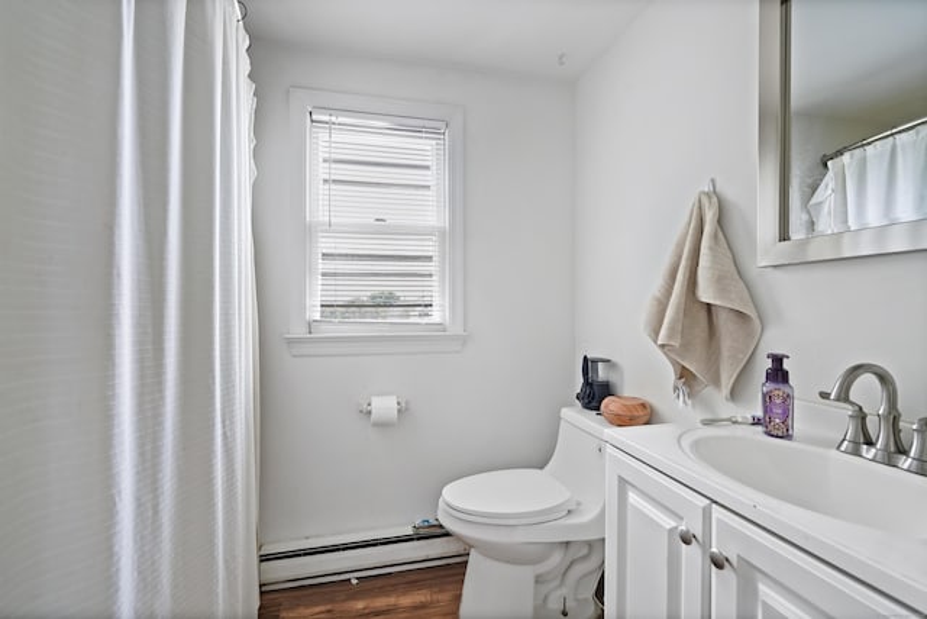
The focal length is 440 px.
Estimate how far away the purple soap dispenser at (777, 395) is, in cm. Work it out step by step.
Edges: (777, 353), (777, 438)
Actual size ≈ 20.0 cm
Size in pixels = 438 - 353 = 85 px
Depth = focal length × actual size / size in pixels = 440 × 20.0 / 85 = 103.5 cm
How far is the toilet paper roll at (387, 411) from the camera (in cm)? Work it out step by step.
Edges: (369, 408), (400, 408)
Actual size ≈ 13.0 cm
Size in pixels = 400 - 369 = 31 px
Depth = focal length × actual size / size in pixels = 440 × 13.0 / 31 = 184.5 cm
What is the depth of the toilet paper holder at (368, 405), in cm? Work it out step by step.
Edges: (359, 407), (407, 404)
Actual size ≈ 21.0 cm
Size in pixels = √((407 - 359)² + (407 - 404)²) = 48 px
Depth = focal length × actual size / size in pixels = 440 × 21.0 / 48 = 192.5 cm
